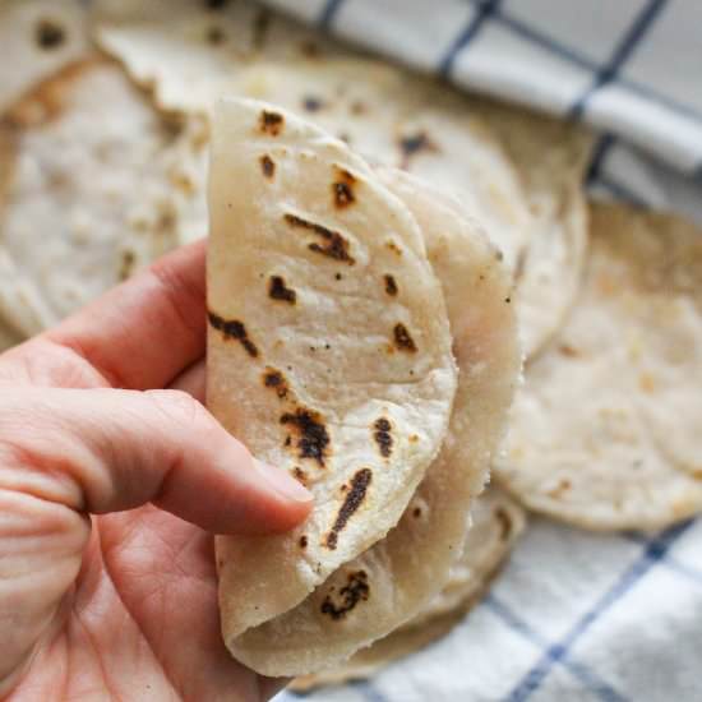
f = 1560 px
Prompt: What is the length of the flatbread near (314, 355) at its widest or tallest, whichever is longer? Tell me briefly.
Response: The actual length of the flatbread near (314, 355) is close to 14.0 centimeters.

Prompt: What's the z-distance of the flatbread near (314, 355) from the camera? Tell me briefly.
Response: From where the picture was taken, the flatbread near (314, 355) is about 40.2 centimeters away.

